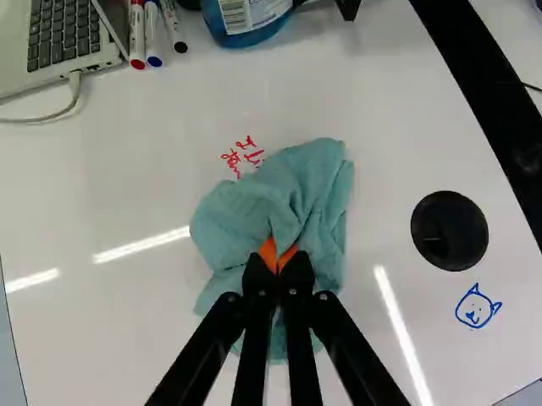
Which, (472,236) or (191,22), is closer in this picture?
(472,236)

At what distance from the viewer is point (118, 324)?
21.1 centimetres

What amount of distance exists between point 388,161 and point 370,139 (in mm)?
34

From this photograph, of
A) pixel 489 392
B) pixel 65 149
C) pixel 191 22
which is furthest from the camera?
pixel 191 22

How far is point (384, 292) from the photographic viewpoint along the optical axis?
216mm

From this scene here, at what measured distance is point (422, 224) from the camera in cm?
22.8

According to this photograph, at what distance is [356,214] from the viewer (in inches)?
9.06

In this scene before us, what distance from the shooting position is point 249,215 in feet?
0.69

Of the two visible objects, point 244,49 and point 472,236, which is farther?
point 244,49

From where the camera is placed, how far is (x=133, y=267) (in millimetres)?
220

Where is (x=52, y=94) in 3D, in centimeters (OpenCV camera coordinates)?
(-29.4, -15.1, 25.2)

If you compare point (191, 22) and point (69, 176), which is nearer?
point (69, 176)

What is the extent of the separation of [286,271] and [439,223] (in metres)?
0.20

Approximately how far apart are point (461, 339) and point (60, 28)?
0.62 metres

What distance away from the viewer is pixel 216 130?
246 mm

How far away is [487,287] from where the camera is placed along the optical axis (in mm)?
216

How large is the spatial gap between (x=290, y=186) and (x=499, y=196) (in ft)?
0.81

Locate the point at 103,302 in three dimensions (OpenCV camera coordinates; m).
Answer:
(-0.187, 0.099, 0.214)

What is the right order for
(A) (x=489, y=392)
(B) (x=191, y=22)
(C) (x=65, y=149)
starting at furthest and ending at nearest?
(B) (x=191, y=22)
(C) (x=65, y=149)
(A) (x=489, y=392)

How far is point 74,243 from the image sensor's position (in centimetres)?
22.4

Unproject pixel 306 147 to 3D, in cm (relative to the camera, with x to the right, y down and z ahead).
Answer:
(3.2, -7.2, 23.3)

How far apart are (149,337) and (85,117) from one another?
0.898 feet

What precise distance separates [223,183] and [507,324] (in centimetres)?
34.6
